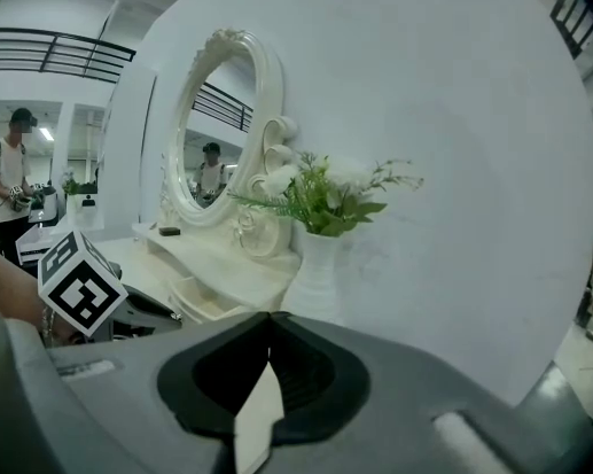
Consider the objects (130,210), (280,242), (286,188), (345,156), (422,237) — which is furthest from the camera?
(130,210)

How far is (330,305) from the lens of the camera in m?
0.265

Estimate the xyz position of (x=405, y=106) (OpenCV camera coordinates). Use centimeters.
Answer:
(21.0, -23.4, 24.9)

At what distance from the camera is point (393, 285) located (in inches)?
12.23

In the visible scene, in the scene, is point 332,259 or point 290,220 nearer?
point 332,259

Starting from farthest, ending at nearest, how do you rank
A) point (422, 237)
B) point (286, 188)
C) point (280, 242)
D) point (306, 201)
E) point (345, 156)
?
point (280, 242) → point (345, 156) → point (422, 237) → point (306, 201) → point (286, 188)

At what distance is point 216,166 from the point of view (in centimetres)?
50.3

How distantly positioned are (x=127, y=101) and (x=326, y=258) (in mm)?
1498

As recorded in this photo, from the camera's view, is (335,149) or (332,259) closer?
(332,259)

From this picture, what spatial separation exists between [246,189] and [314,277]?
0.853ft

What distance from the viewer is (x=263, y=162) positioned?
361mm

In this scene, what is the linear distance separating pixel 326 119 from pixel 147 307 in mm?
481

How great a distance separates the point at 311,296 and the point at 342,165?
0.638 ft

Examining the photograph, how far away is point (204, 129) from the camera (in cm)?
51.5

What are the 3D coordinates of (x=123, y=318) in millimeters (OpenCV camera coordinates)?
(-195, 101, 133)

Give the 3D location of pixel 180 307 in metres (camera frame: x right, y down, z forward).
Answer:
(-0.182, 0.117, 0.232)

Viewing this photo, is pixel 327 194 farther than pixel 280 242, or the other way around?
pixel 280 242

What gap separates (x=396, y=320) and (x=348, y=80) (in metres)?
0.496

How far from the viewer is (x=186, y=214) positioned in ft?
1.681

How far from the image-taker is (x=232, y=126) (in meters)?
0.450

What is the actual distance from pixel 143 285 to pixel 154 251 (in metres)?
0.217

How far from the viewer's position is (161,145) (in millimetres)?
671

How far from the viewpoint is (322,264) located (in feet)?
0.848
